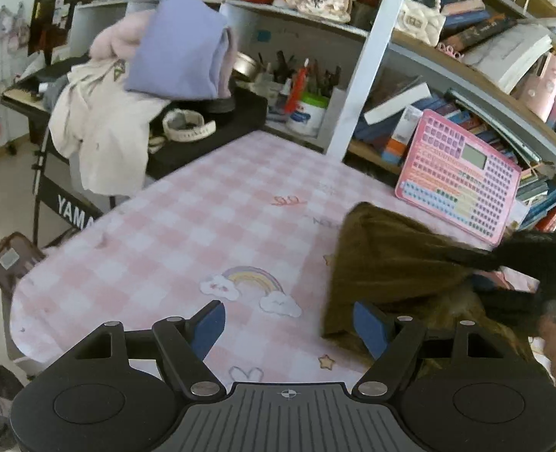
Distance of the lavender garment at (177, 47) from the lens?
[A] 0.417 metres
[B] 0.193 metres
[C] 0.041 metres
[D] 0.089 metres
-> [A] 0.417 metres
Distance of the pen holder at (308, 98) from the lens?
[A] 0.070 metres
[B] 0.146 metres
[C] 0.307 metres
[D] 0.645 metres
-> [D] 0.645 metres
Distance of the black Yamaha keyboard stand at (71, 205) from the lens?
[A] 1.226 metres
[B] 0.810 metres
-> [B] 0.810 metres
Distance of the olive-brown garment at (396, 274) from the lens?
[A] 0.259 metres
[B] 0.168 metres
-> [A] 0.259 metres
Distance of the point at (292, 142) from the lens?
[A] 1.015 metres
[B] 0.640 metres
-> [B] 0.640 metres
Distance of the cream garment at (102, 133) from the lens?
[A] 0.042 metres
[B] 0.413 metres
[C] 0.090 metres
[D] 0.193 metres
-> [B] 0.413 metres
